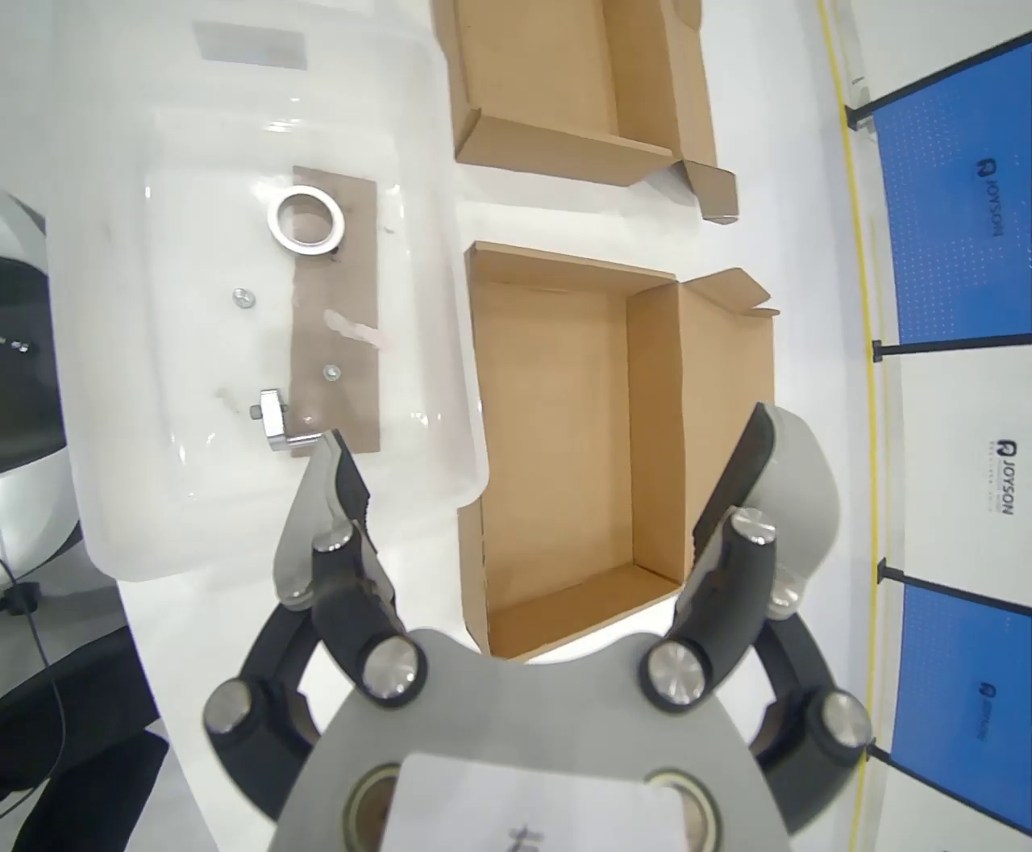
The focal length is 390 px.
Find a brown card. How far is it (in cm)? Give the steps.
Location: (334, 288)
Endpoints: (293, 309), (376, 309)
Span in the image = 376 − 293 = 83 px
Physical span ≈ 5.9 cm
Distance = focal length × physical span ÷ span in the image = 390 × 5.9 ÷ 83 = 27.7 cm
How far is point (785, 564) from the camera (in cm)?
8.2
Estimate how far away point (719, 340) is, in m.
0.462
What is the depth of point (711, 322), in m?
0.443
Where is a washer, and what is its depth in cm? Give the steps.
Location: (324, 247)
Endpoints: (305, 185), (305, 255)
Span in the image = 255 − 185 = 70 px
Physical span ≈ 4.9 cm
Distance = focal length × physical span ÷ span in the image = 390 × 4.9 ÷ 70 = 27.3 cm
